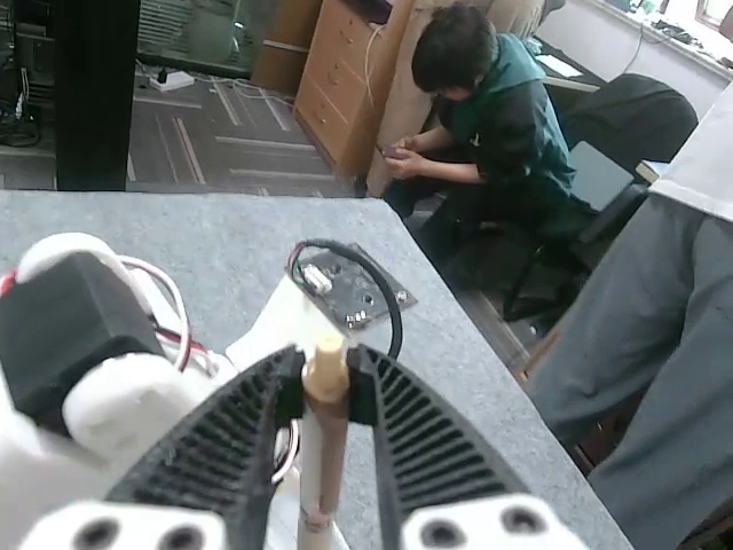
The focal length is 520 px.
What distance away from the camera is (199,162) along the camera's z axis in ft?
5.713

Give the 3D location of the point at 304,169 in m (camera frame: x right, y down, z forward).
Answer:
(-0.209, -0.372, 1.924)

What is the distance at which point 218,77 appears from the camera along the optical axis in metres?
2.132

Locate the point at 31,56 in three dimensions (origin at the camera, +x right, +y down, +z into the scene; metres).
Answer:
(-0.969, -0.627, 1.533)

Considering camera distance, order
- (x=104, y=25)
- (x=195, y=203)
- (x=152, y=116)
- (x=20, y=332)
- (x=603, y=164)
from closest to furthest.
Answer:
(x=20, y=332) → (x=195, y=203) → (x=104, y=25) → (x=603, y=164) → (x=152, y=116)

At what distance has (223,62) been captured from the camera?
2086 millimetres

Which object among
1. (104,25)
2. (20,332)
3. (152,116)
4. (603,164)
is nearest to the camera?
(20,332)

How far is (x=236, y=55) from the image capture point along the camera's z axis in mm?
2082

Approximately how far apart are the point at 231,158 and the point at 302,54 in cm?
64.5

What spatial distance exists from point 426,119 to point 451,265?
44.2 centimetres

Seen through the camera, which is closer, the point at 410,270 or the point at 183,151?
the point at 410,270

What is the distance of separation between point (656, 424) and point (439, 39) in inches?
35.06

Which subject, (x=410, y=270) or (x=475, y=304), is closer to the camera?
(x=410, y=270)

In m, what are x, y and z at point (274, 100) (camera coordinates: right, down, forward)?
(-0.371, -0.729, 2.245)

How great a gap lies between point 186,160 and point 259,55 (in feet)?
2.172

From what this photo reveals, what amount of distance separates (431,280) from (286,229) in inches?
7.71

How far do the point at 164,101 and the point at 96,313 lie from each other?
2.012 meters

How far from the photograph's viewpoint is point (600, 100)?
1.550 metres

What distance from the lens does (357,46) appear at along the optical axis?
1.687m

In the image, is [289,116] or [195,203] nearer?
[195,203]

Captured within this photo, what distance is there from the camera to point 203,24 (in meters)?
1.966

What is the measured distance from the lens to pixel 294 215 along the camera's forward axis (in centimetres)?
67.2

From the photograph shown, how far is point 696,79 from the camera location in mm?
1663
